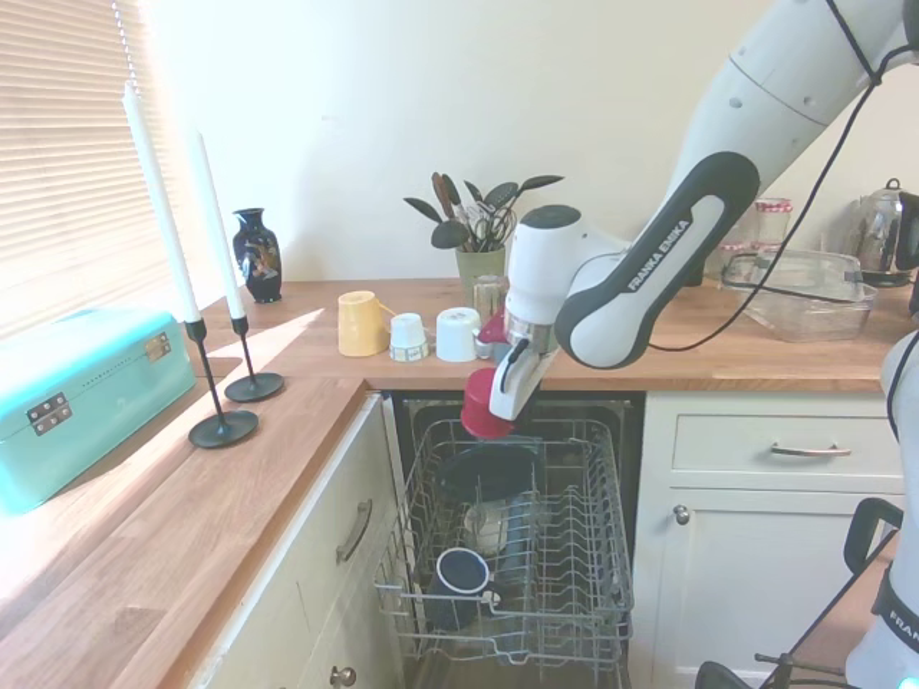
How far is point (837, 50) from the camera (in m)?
0.440
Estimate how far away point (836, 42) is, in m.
0.438
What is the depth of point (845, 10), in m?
0.428
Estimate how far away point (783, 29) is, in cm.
45.3
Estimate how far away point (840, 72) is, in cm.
44.9
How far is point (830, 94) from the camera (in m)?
0.461
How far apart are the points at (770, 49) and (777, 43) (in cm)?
0.6
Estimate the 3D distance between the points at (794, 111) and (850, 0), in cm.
8.0
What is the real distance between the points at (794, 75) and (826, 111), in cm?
4.5
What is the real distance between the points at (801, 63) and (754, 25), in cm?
5.9
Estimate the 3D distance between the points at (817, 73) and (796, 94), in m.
0.019
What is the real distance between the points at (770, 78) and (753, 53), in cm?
2.7
